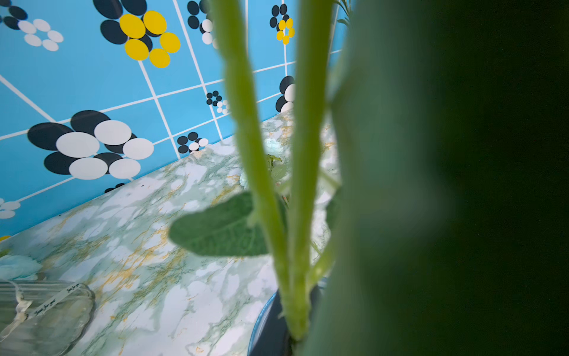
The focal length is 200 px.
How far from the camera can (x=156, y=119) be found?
45.0 centimetres

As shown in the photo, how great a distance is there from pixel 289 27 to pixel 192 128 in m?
0.347

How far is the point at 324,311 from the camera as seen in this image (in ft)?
0.208

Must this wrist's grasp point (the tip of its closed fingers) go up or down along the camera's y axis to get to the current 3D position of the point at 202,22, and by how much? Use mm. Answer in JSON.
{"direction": "up", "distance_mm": 313}

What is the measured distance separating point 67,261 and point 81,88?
0.996 ft

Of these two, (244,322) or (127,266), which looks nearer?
(244,322)

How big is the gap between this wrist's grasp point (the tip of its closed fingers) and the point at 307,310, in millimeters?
27

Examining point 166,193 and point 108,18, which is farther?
point 166,193

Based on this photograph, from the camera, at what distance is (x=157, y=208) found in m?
0.448

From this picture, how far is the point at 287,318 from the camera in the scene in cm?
7.1

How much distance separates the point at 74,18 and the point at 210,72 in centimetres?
21.1

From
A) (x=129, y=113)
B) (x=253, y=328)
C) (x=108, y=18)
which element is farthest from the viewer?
(x=129, y=113)

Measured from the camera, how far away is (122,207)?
446 mm

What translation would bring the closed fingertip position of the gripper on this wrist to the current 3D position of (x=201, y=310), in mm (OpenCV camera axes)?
(-160, 179, 245)

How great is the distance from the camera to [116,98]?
38.1 cm

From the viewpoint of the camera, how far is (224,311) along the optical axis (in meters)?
0.340

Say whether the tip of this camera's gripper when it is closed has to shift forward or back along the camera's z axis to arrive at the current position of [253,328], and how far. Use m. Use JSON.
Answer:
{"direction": "back", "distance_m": 0.033}

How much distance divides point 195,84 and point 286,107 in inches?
11.76

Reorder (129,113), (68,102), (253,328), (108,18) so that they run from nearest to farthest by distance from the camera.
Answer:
(253,328) < (108,18) < (68,102) < (129,113)

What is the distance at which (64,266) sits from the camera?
373 millimetres

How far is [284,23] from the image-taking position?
0.490 m

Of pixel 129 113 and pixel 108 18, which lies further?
pixel 129 113

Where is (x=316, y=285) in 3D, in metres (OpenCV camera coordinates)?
(0.009, 0.046, 0.083)

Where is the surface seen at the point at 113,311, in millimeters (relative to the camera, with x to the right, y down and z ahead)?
(-305, 228, 335)

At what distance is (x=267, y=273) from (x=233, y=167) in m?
0.265

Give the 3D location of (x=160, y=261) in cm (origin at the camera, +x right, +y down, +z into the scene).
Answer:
(-25.9, 17.0, 38.3)
